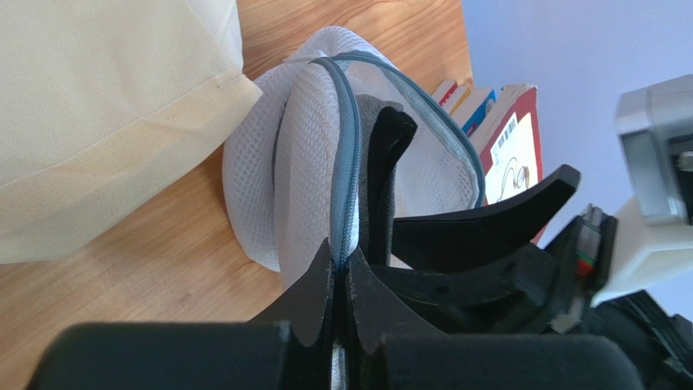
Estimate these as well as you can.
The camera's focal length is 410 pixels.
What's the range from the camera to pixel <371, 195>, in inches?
roughly 8.2 in

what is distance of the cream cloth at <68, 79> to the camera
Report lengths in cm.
roughly 11.0 cm

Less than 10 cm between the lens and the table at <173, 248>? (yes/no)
no

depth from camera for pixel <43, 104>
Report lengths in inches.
roughly 4.1 in

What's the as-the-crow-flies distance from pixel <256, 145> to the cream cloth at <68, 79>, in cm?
roughly 13.8 cm

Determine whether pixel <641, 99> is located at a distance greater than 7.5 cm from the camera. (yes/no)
yes

